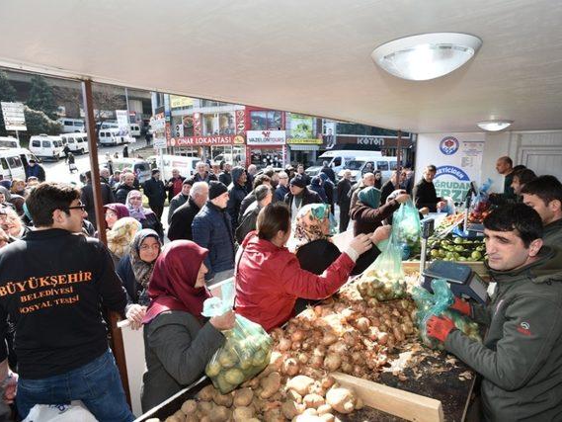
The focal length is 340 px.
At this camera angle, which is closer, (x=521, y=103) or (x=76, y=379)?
(x=76, y=379)

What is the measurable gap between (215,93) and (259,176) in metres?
3.21

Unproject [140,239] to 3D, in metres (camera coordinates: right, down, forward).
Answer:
(-1.26, 0.26, 3.08)

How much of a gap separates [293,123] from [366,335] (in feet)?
93.1

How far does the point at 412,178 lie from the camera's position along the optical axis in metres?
10.8

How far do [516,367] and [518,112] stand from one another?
4.19m

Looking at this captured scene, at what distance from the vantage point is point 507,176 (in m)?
6.36

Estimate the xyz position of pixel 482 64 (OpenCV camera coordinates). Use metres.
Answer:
(1.35, -0.98, 2.19)

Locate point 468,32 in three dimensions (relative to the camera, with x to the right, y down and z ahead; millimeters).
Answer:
(913, -869, 1595)

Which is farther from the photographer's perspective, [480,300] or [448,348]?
[480,300]

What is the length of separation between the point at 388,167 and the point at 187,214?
16.3 meters

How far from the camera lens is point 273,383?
169cm

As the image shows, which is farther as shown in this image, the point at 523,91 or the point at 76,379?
the point at 523,91

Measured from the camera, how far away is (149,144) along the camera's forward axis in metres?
44.5

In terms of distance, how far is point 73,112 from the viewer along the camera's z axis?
42.2 meters

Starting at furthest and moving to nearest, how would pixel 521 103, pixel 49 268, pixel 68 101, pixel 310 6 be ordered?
pixel 68 101
pixel 521 103
pixel 49 268
pixel 310 6

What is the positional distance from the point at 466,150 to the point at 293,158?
22.2 metres

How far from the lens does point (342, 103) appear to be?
4014mm

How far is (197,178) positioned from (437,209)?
698cm

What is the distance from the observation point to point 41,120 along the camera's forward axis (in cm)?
3471

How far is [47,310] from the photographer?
7.03 feet

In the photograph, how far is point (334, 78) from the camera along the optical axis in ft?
8.87

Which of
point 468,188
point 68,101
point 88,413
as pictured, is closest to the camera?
point 88,413
